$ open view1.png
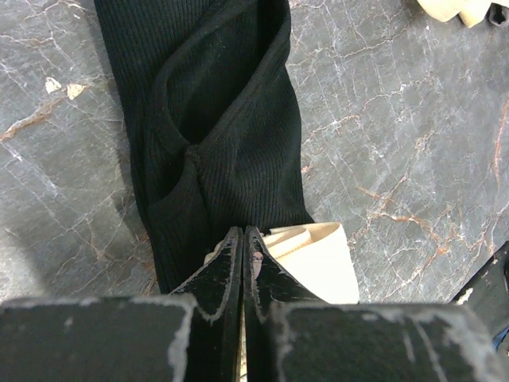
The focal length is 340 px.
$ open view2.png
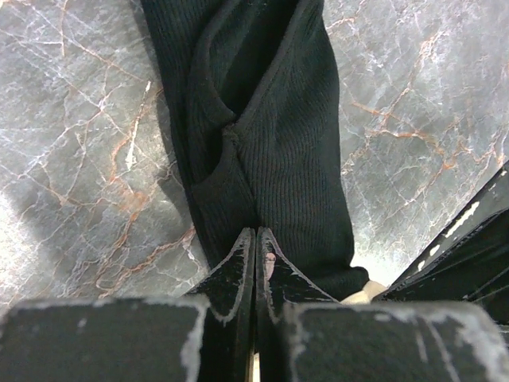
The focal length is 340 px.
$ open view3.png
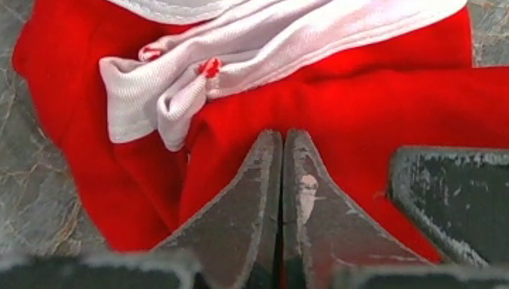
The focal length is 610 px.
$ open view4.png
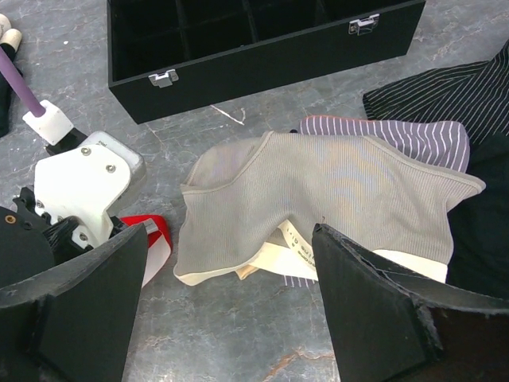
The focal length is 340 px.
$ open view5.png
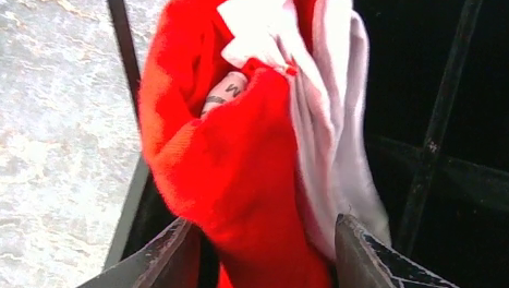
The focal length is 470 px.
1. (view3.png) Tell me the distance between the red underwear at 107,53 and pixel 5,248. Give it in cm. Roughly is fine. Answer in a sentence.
The distance separating the red underwear at 107,53 and pixel 5,248 is roughly 5 centimetres.
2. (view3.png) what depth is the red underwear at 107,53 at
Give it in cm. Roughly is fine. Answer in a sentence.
Relative to the camera, the red underwear at 107,53 sits at a depth of 13 centimetres.
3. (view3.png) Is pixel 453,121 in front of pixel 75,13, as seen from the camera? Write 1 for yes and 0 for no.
0
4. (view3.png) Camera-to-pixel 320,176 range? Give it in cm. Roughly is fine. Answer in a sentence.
From the look of it, pixel 320,176 is 11 centimetres from the camera.
